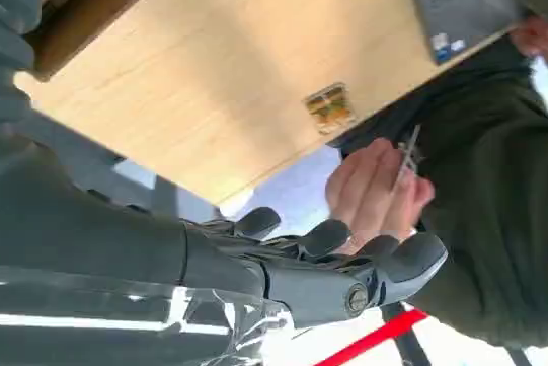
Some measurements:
A gripper closing on the small gold-coloured tag near [327, 106] needs an opening of about 6 cm.
